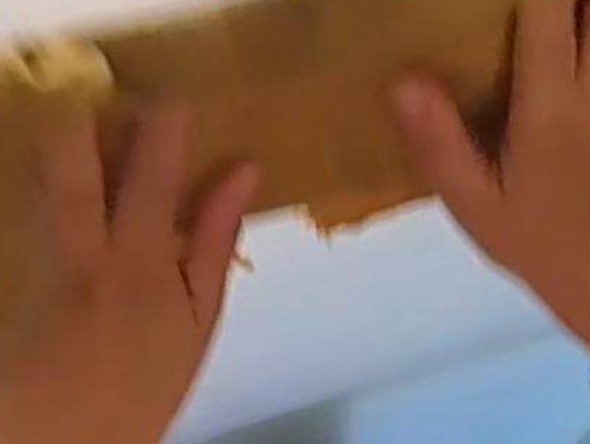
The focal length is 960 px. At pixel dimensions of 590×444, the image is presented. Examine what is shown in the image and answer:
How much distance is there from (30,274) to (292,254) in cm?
136.2

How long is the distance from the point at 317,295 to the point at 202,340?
131.1 cm

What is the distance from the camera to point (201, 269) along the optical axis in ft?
1.05

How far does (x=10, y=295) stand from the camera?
0.28 metres

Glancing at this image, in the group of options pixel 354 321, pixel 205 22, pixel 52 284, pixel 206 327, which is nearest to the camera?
pixel 205 22

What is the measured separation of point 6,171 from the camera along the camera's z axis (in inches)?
9.63

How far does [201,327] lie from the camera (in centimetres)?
32.1

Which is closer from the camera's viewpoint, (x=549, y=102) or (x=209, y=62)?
(x=209, y=62)

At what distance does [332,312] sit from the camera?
1635 mm

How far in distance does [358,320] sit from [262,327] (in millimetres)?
171

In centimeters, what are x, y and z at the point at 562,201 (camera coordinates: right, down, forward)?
(9.2, -0.7, 33.0)

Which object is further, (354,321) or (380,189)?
(354,321)

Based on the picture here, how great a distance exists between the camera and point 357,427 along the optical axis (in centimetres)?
156.9

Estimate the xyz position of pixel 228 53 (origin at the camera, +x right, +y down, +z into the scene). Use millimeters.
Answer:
(-17, -43, 242)

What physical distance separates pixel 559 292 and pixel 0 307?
7.65 inches

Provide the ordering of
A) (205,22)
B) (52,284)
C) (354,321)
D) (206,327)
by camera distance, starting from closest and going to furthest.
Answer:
(205,22), (52,284), (206,327), (354,321)

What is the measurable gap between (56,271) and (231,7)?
10.1cm

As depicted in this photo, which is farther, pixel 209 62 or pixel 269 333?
pixel 269 333

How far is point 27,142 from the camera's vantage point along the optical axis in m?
0.24

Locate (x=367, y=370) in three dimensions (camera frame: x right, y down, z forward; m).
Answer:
(0.120, 0.245, 1.610)

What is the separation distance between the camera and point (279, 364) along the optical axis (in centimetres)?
166.5

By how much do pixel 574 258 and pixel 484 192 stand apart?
0.04m

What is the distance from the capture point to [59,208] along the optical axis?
27.4cm
